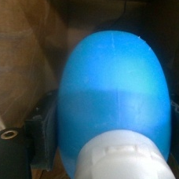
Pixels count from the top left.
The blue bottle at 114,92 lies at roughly 7.0 centimetres from the camera.
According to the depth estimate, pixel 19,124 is 8.4 centimetres from the camera.
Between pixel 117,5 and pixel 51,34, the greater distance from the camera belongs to pixel 117,5.
